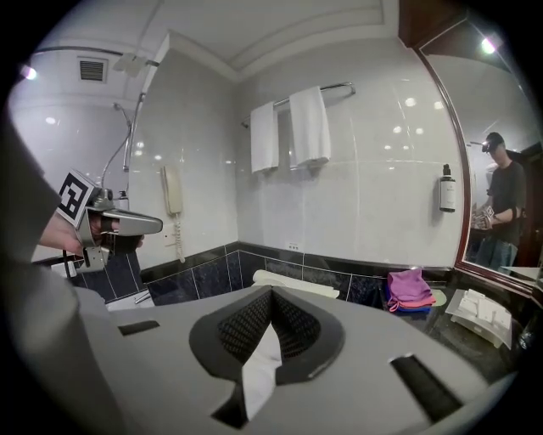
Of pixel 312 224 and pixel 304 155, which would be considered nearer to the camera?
pixel 304 155

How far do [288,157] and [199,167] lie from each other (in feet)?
1.50

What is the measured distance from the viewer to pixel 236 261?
0.84 metres

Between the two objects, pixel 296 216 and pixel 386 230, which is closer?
pixel 386 230

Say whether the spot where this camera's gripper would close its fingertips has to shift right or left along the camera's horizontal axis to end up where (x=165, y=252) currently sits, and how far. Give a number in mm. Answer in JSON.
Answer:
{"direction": "left", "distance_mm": 474}

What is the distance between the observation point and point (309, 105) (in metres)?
0.40

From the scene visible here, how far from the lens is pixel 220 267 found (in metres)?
0.73

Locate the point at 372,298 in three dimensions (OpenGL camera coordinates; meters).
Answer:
(0.450, -0.354, -0.440)

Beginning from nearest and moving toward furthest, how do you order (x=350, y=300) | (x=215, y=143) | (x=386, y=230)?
(x=386, y=230), (x=350, y=300), (x=215, y=143)

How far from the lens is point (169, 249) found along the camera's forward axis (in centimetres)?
48.3

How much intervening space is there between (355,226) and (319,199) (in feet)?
0.62

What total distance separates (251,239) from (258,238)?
5.7 cm

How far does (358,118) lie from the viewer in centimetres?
38.4

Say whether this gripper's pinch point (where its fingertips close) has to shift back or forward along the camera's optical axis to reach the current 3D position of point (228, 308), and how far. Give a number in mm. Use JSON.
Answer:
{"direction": "back", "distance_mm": 40}

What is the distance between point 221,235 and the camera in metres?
0.73

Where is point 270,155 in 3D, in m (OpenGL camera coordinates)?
(-0.011, 0.283, -0.525)

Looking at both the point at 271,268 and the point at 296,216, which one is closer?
the point at 296,216

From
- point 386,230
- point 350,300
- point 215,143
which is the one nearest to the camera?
point 386,230

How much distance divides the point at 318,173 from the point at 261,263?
1.931 feet

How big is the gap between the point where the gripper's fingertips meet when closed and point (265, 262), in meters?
0.67

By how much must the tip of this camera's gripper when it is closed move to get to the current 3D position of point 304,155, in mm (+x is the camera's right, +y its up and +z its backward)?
(125, 300, -338)

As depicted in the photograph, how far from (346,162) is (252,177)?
0.49 meters

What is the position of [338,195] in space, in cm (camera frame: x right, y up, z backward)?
(27.0, 10.1, -48.4)

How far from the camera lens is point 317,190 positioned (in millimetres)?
528

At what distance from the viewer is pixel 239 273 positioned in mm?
875

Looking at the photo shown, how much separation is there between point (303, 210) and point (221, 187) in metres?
0.49

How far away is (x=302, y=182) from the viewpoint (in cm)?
55.9
